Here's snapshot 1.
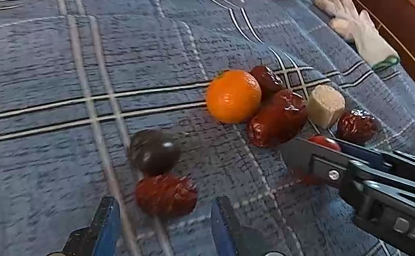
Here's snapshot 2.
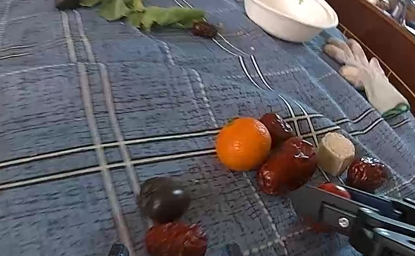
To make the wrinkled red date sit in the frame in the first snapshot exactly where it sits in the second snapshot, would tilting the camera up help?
yes

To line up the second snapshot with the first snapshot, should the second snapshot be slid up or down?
up

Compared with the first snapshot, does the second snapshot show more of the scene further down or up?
up

